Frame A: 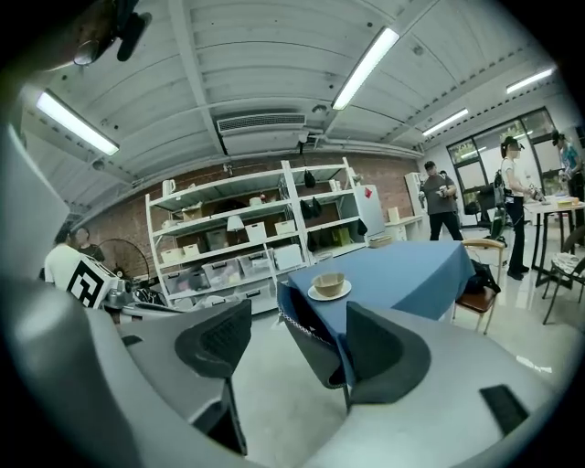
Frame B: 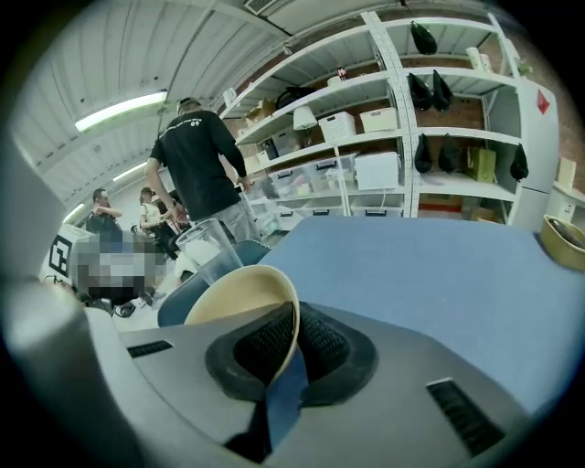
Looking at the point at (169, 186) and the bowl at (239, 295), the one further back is the point at (169, 186).
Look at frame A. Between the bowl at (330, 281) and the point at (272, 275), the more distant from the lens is the point at (272, 275).
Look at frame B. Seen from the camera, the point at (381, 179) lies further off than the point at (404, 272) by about 2 ft.
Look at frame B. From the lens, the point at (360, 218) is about 1 ft away.
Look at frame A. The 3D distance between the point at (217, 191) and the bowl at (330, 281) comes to 6 ft.
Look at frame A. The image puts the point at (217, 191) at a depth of 6 ft.
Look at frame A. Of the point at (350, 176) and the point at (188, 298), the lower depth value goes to the point at (188, 298).
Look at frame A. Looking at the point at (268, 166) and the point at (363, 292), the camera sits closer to the point at (363, 292).
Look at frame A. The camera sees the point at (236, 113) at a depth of 5 ft.
